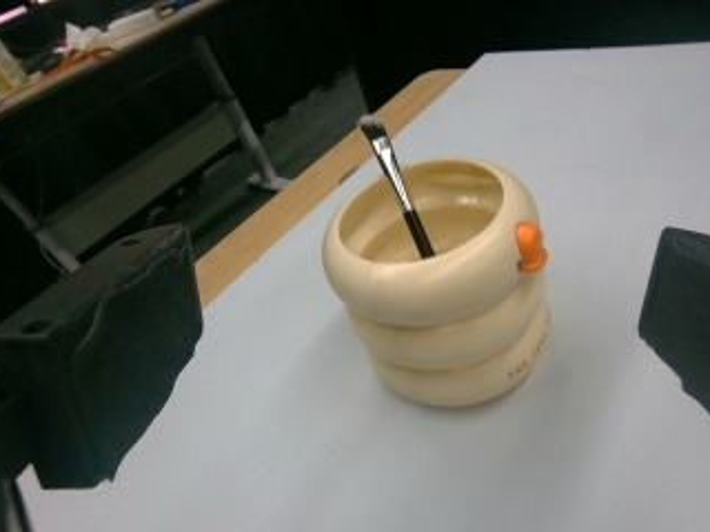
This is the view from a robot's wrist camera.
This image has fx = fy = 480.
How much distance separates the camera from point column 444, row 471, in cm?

22.9 cm

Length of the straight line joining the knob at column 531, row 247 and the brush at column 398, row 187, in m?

0.076 m

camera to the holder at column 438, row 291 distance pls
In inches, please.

7.6 in

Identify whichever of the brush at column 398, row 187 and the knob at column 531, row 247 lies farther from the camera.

the brush

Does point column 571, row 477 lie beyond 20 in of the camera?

no

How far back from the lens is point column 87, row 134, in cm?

162.7 cm

